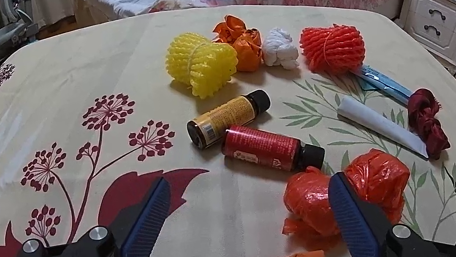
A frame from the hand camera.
If the black cap at pixel (258,97) stays put and the white paper roll at pixel (354,110) is nudged so they touch, which way is the white paper roll at pixel (354,110) nudged, right or left, as the camera sees it?
Answer: left
After a quarter turn clockwise of the image, which of the red bottle at pixel (274,150) or the black cap at pixel (258,97) lies closer to the right edge?
Answer: the black cap
Treating the image as a 2D array with row 0 at the bottom, is the white nightstand at pixel (441,20) in a lower-numbered row than the white paper roll at pixel (354,110)?
Answer: no
If a box is put right beside the red bottle at pixel (274,150) on its right-hand side in the picture, is it horizontally closer to the white paper roll at pixel (354,110) than the red bottle at pixel (274,150) is?
Answer: yes
If a flashlight at the white nightstand at pixel (441,20) were aimed straight at the red bottle at pixel (274,150), which way across the photo would its beam point, right or left?
Answer: left
Reading the image from right to left, which do you come to first, the black cap at pixel (258,97) or the white nightstand at pixel (441,20)?
Answer: the white nightstand
